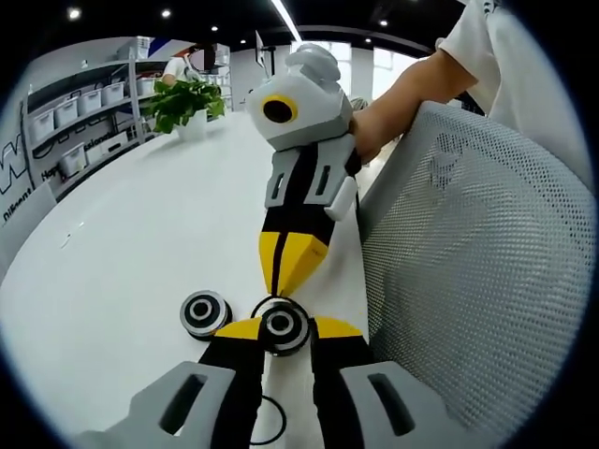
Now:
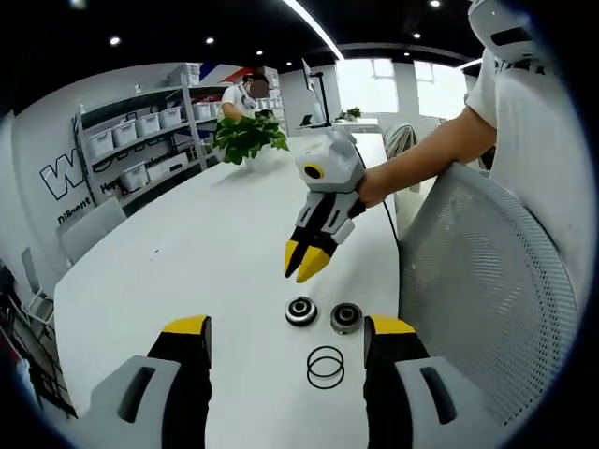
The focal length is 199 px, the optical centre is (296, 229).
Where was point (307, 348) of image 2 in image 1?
hidden
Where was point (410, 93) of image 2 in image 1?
[365, 77]
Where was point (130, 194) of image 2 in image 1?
[68, 179]
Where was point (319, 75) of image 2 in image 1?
[271, 49]
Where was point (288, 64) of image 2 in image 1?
[242, 42]
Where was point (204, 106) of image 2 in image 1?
[149, 81]
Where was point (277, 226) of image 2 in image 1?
[193, 194]
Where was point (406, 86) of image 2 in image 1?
[362, 71]
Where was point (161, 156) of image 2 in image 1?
[101, 137]
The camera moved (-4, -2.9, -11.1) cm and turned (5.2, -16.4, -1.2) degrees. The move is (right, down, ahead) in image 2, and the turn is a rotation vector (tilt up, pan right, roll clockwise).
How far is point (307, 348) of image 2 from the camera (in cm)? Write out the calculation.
Match in image 1: hidden, so can't triangulate
Depth ≈ 22.0 cm
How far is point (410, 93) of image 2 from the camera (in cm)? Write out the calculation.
Match in image 1: (365, 77)
Lens distortion: too large to triangulate
Depth ≈ 364.5 cm
